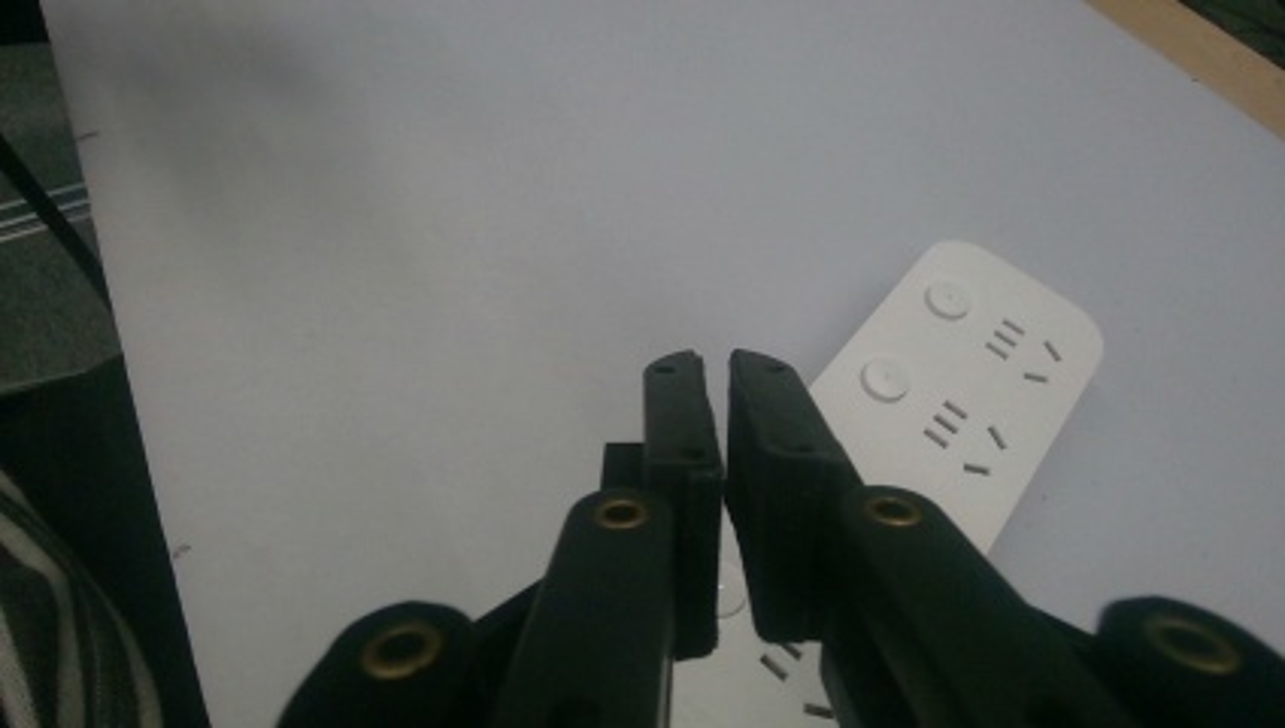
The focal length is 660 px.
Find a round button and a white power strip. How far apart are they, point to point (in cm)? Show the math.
Round button: pixel (886, 383), depth ~ 20.6 cm
White power strip: pixel (947, 389), depth ~ 20.8 cm
Offset in the image plane ~ 2.0 cm
Depth offset = 20.8 - 20.6 = 0.2 cm
Straight-line distance = sqrt(offset in the image plane**2 + depth offset**2) = sqrt(2.0**2 + 0.2**2) = 2.0 cm
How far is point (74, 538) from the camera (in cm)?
27.2
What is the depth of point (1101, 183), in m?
0.309
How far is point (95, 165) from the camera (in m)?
0.269
